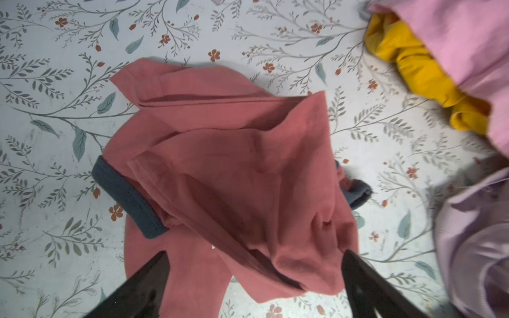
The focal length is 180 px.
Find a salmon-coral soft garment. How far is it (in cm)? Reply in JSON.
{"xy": [197, 147], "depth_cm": 15.8}
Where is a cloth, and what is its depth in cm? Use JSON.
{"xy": [460, 29], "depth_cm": 18.4}
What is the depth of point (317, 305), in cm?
18.4
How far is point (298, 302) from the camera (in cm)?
18.5
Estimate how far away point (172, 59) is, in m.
0.235
